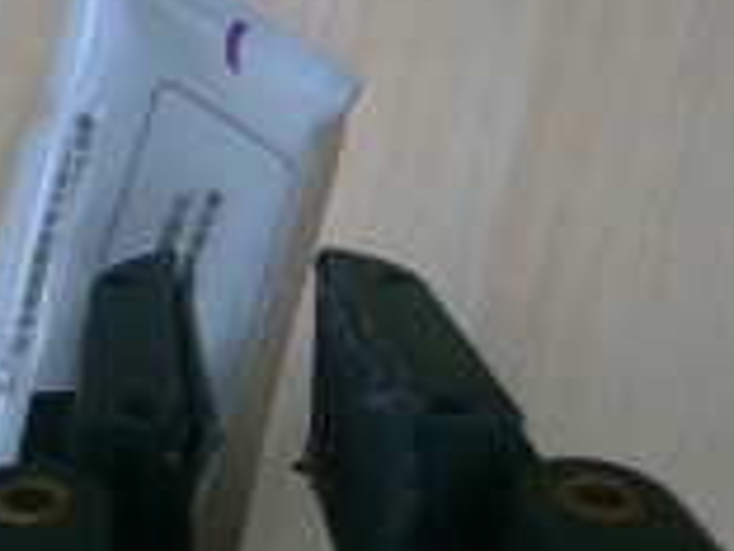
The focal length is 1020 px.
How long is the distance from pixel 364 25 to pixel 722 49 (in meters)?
0.049

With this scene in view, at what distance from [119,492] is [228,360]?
0.038 metres

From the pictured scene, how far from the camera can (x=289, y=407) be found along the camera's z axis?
12.0 centimetres

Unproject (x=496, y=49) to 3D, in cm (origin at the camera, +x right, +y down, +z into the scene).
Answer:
(1.7, -3.2, 15.1)

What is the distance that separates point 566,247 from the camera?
0.142 meters

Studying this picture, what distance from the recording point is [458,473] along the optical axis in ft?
0.255

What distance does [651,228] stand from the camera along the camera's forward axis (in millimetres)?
143

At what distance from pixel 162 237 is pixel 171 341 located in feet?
0.053

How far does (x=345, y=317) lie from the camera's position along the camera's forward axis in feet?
0.305

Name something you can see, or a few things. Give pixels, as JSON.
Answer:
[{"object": "white toothpaste tube", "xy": [185, 143]}]

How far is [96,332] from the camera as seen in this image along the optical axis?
85 millimetres

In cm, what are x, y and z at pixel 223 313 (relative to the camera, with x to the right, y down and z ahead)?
(-1.5, 0.4, 10.7)

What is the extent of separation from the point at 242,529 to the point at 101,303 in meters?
0.045

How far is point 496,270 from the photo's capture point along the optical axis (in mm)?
141

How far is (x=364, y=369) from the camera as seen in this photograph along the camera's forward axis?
8.8cm
